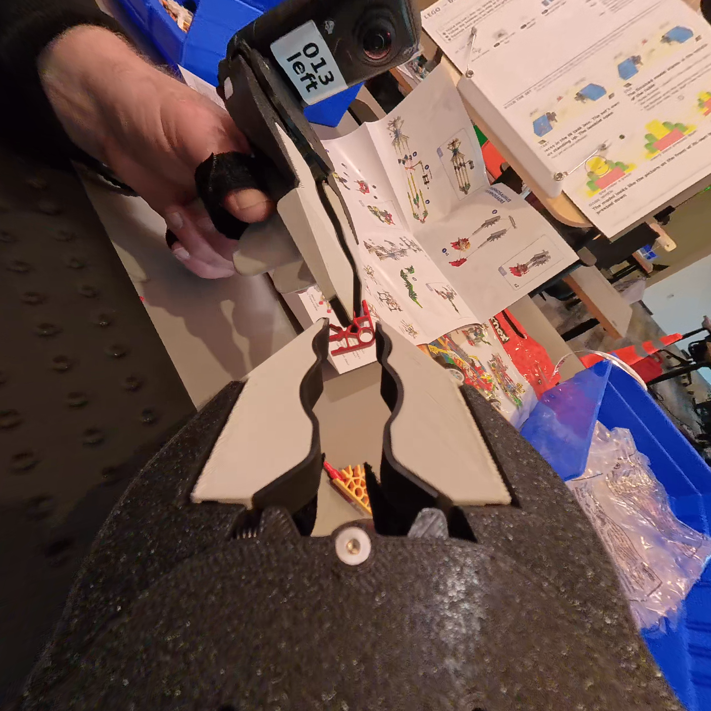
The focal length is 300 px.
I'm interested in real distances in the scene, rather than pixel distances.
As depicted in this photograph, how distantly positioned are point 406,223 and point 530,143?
0.598 ft

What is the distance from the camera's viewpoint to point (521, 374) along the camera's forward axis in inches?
17.43

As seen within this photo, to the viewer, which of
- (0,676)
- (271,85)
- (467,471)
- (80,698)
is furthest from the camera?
(271,85)

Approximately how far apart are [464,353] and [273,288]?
252 millimetres

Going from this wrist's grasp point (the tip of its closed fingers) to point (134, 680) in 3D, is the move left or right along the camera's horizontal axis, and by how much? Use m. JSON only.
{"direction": "left", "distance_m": 0.029}

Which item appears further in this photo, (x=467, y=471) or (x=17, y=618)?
(x=17, y=618)

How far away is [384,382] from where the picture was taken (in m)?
0.112

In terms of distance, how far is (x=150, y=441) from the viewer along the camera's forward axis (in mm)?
159

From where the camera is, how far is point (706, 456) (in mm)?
2886

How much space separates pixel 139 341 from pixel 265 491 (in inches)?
6.56

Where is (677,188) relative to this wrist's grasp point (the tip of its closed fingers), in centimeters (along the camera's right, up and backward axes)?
(39.8, 19.2, -21.7)

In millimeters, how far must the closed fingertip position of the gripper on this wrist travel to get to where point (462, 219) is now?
388

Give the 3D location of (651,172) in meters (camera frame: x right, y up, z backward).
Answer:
(0.375, 0.232, -0.378)

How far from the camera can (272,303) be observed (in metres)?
0.270

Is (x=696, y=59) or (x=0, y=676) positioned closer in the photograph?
(x=0, y=676)

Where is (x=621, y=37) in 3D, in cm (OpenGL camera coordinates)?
(36.0, 43.0, -40.4)

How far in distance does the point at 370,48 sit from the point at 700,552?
484mm

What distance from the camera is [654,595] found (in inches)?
9.84

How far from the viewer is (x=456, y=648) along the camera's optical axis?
4.1 centimetres

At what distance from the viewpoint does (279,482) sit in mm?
65

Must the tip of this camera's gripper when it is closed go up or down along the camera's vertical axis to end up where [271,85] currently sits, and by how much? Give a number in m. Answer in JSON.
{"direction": "up", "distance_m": 0.121}

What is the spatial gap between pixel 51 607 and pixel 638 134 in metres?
0.678

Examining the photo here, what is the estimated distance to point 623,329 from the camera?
4.863 ft

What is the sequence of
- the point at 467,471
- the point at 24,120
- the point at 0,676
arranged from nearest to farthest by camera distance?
the point at 467,471, the point at 0,676, the point at 24,120

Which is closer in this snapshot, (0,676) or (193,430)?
(193,430)

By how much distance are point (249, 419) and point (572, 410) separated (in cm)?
34.8

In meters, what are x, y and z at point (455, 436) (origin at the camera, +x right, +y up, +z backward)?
(0.026, -0.021, -0.077)
